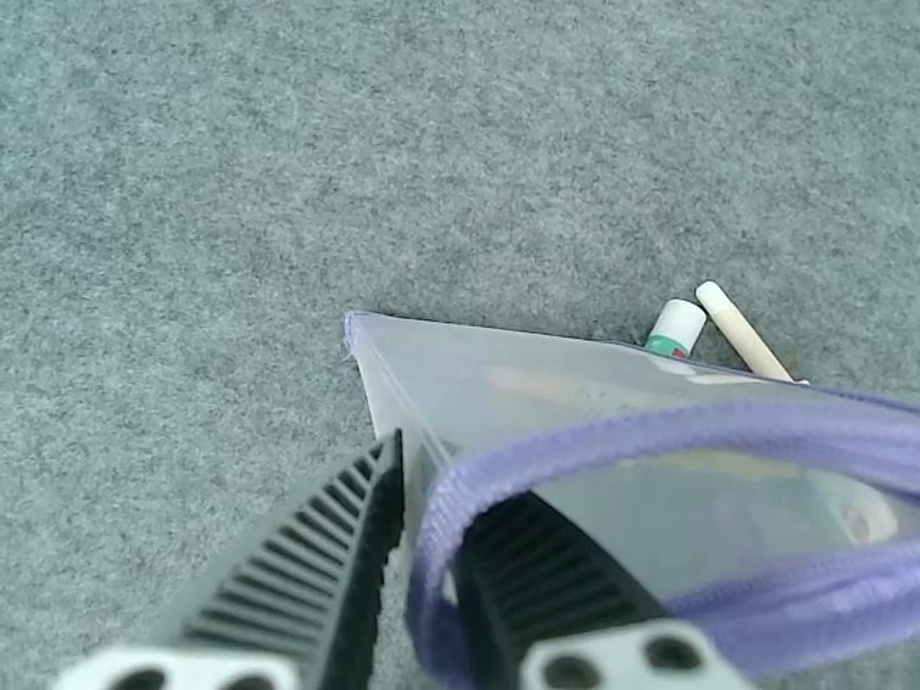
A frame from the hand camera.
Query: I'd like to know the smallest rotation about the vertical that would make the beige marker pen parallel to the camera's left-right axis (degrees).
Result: 56 degrees
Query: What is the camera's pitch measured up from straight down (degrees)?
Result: 14 degrees
